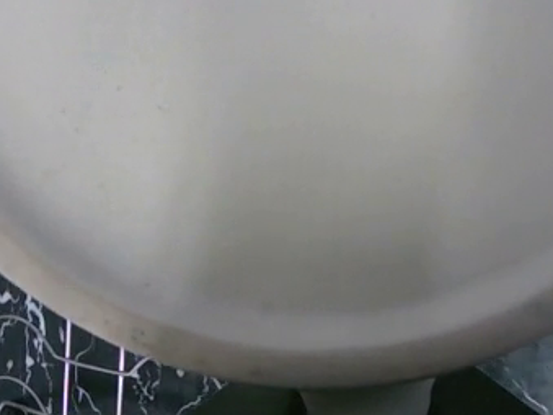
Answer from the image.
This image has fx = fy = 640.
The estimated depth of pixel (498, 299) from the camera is 6 centimeters.
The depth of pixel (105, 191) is 7 centimeters.
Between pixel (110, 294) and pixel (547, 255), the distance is 5 centimeters.
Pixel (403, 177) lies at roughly 7 centimeters from the camera.
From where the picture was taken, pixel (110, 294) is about 7 centimeters away.
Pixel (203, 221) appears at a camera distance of 7 centimeters.
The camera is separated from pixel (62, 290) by 7 centimeters.
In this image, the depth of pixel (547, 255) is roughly 6 centimeters.
